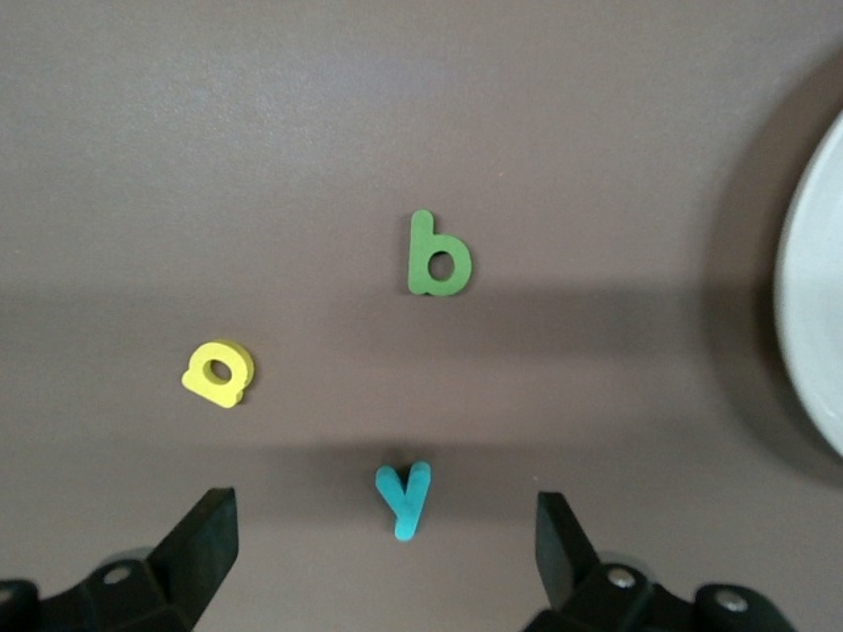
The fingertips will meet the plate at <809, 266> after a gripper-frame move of 0.15 m to the right, 0.08 m up and 0.03 m forward.
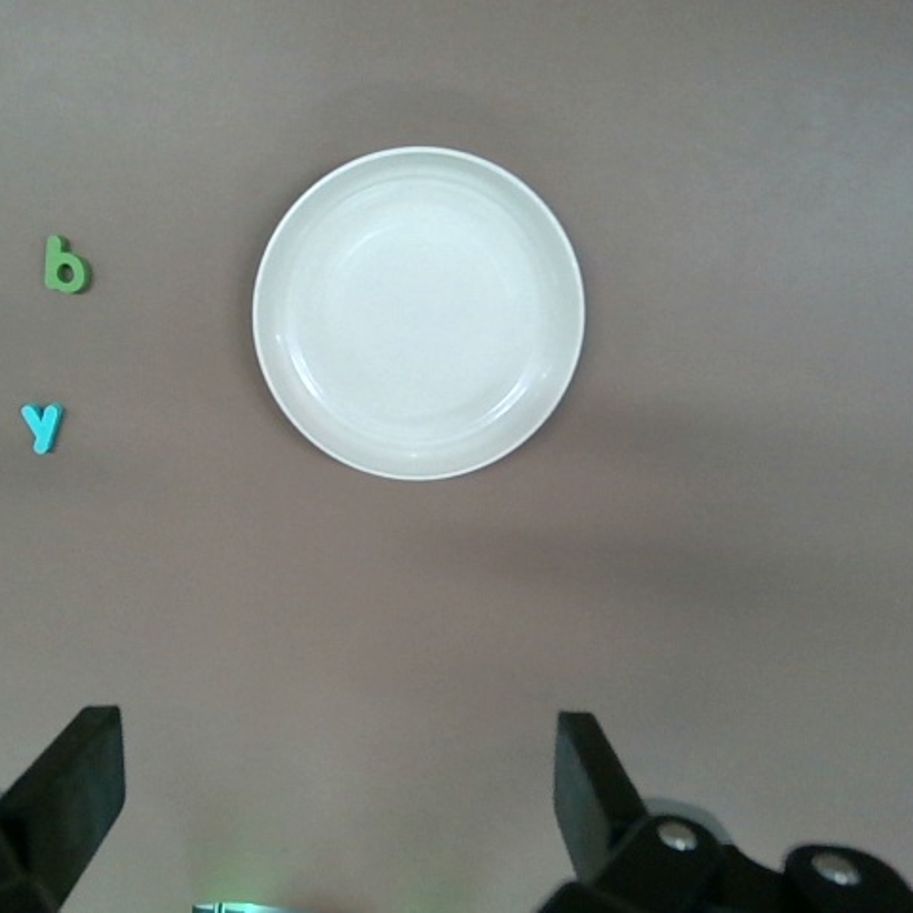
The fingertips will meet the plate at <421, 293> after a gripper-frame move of 0.03 m to the right, 0.13 m up and 0.31 m forward.
